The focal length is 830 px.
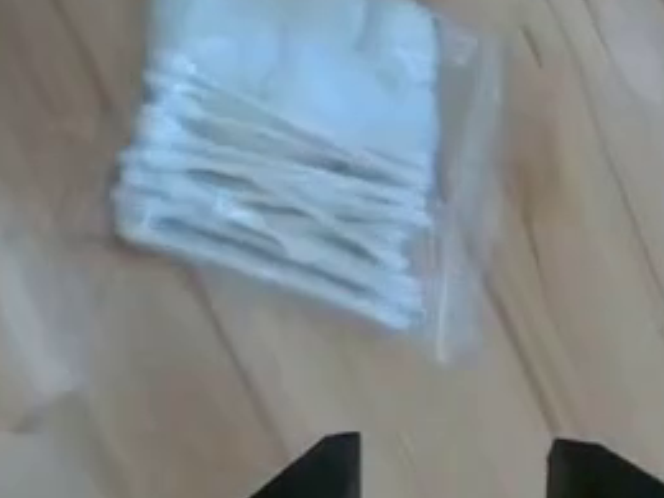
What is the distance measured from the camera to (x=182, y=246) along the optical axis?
0.607 ft

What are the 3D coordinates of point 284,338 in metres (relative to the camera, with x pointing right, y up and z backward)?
(-0.011, -0.022, -0.200)

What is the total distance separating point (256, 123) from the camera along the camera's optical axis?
195mm

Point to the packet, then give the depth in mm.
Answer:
(302,144), 201 mm

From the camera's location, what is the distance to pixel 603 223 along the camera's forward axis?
0.267 m

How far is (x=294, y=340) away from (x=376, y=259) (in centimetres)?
2.9

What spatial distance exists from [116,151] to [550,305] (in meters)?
0.132

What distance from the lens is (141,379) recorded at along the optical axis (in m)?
0.180

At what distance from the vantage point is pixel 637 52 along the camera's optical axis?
30.0cm

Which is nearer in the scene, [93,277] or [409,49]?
[93,277]

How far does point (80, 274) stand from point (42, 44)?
2.08 inches

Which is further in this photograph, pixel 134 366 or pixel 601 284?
pixel 601 284

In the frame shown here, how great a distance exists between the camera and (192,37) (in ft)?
0.631

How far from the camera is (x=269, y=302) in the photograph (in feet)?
0.657

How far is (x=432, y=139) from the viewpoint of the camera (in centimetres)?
22.2

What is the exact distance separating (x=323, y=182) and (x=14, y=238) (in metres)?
0.070

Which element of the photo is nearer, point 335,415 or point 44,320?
point 44,320

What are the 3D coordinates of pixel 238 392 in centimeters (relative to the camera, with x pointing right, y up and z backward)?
(-2.1, -3.3, -19.0)
